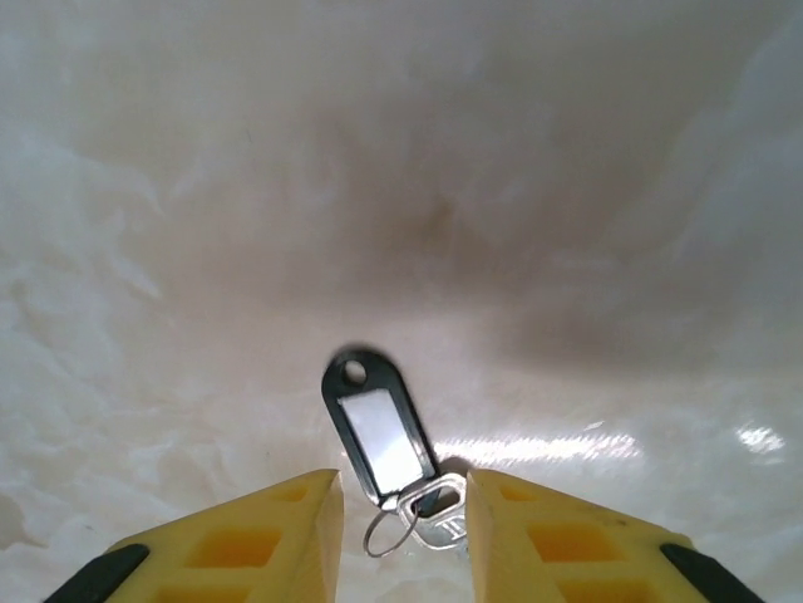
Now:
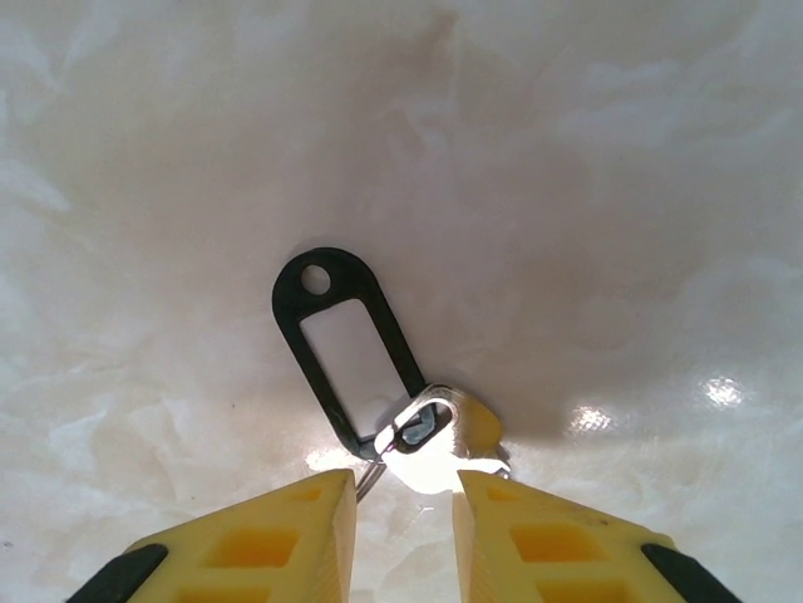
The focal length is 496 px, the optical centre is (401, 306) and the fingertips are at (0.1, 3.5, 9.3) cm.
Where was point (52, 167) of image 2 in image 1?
[151, 266]
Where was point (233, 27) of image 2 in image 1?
[292, 191]
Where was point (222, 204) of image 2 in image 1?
[282, 308]
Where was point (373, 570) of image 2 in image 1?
[363, 592]
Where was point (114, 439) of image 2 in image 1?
[176, 464]
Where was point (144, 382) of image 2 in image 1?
[203, 427]
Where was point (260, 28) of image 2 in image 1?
[311, 194]
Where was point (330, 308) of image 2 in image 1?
[364, 393]
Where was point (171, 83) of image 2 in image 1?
[244, 221]
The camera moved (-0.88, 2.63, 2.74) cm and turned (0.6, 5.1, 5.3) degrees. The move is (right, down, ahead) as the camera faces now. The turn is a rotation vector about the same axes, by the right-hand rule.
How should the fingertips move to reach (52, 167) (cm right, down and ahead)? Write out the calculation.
In image 1: (151, 266)
Lens distortion: small
Corrected for the turn = (151, 266) rotated by (-0.6, -5.1, -5.3) degrees = (91, 296)
Parallax in y = 296 − 167 = 129 px
Pixels from centre = 296 − 306 = -10 px
Depth = (focal length × move down − pixels from centre × move ahead) / parallax = (496 × 2.63 − (-10) × 2.74) / 129 = (1304.48 − (-27.4)) / 129 = 1331.88 / 129 = 10.3 cm
Right of the camera ≈ -7.4 cm
Down from the camera ≈ -2.9 cm
Offset = (right, down, depth) − fingertips = (-7.4, -2.9, 10.3) − (0.1, 3.5, 9.3) = (-7.5, -6.4, 1.0) cm
Between the fingers? no
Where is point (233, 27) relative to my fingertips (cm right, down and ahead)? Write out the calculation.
In image 1: (292, 191)
Lens distortion: small
Corrected for the turn = (292, 191) rotated by (-0.6, -5.1, -5.3) degrees = (235, 207)
Parallax in y = 207 − 27 = 180 px
Pixels from centre = 207 − 306 = -99 px
Depth = (focal length × move down − pixels from centre × move ahead) / parallax = (496 × 2.63 − (-99) × 2.74) / 180 = (1304.48 − (-271.26)) / 180 = 1575.74 / 180 = 8.8 cm
Right of the camera = (x − centre x) × depth / focal length = (233 − 401) × 8.8 / 496 = -3.0 cm
Down from the camera = (y − centre y) × depth / focal length = (27 − 306) × 8.8 / 496 = -5.0 cm
Offset = (right, down, depth) − fingertips = (-3.0, -5.0, 8.8) − (0.1, 3.5, 9.3) = (-3.1, -8.5, -0.5) cm
Between the fingers? no
